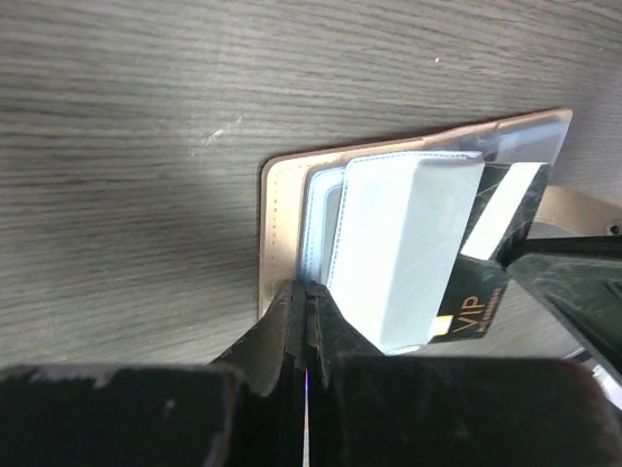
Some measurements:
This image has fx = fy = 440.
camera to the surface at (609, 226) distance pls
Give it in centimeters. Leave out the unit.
20.0

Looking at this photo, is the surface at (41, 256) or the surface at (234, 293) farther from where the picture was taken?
surface at (234, 293)

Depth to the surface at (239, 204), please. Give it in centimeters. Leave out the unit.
12.5

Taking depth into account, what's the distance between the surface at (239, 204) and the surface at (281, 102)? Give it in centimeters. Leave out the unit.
3.0

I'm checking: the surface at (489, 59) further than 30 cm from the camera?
nope

